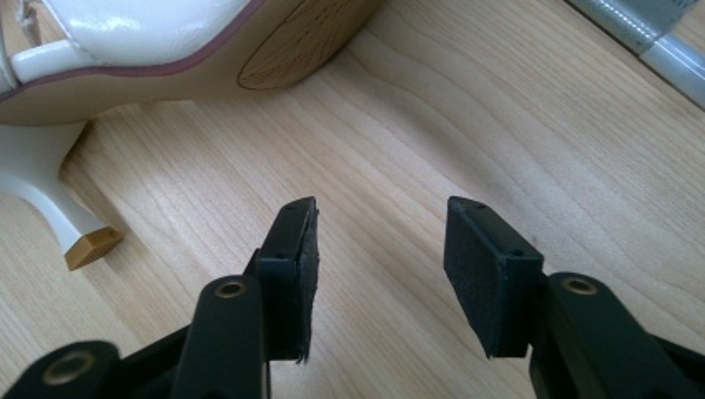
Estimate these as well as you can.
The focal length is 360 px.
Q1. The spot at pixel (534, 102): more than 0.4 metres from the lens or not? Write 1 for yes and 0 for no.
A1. 0

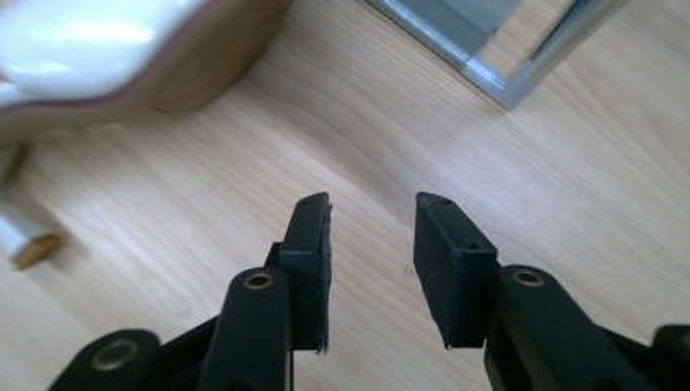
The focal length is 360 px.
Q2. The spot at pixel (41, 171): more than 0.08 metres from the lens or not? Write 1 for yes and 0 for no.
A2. 1

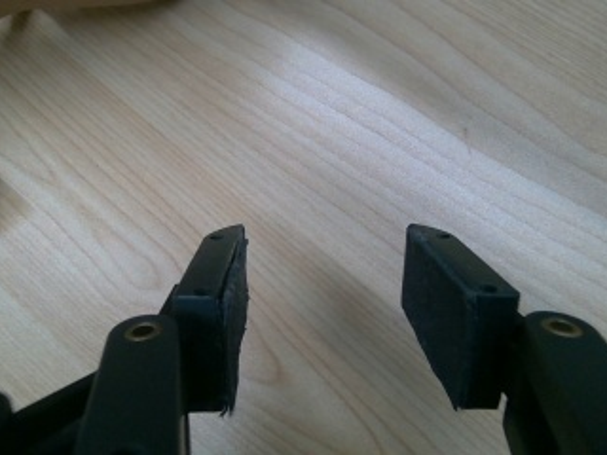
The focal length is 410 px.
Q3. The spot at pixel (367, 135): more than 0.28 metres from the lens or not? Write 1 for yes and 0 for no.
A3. 0

